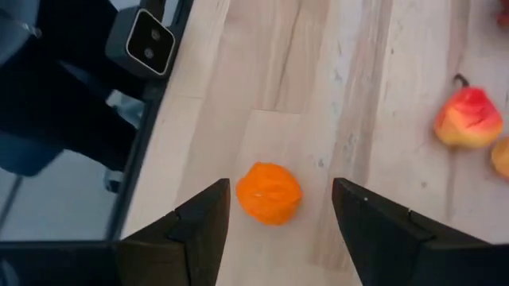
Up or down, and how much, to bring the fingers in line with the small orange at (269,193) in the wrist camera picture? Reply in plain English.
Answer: In end-effector coordinates, the vertical delta from the gripper's pointing axis to the small orange at (269,193) is 2.9 cm down.
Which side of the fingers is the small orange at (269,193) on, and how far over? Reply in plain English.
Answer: Measured sideways from the fingers, the position of the small orange at (269,193) is 0.2 cm left.
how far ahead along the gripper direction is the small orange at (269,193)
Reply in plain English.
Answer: Looking down the gripper's axis, the fingertips are behind the small orange at (269,193) by 4.3 cm.
